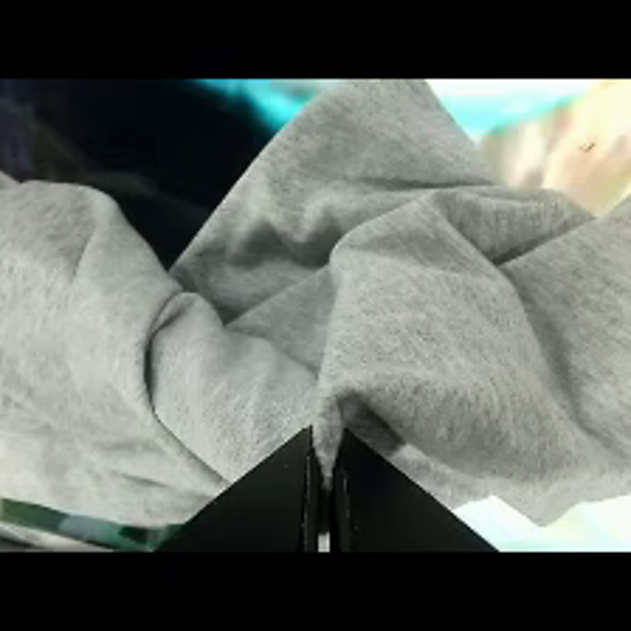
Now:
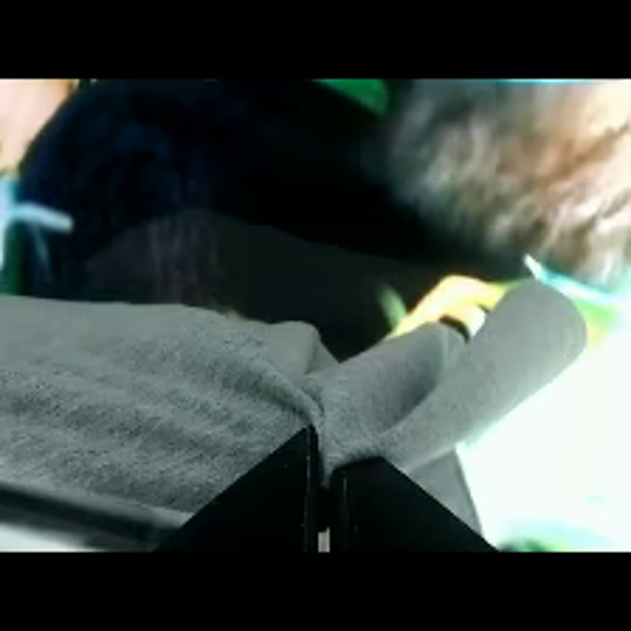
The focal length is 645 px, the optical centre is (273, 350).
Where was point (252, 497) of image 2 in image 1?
on the gripper
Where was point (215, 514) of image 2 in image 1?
on the gripper
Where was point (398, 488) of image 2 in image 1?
on the gripper
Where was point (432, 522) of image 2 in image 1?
on the gripper
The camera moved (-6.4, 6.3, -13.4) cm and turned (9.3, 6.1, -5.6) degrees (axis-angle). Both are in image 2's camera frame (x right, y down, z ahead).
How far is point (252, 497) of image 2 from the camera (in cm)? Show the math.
Match in image 1: it moves with the camera, so can't triangulate
Depth: about 11.9 cm
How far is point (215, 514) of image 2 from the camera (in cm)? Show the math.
Match in image 1: it moves with the camera, so can't triangulate
Depth: about 11.3 cm
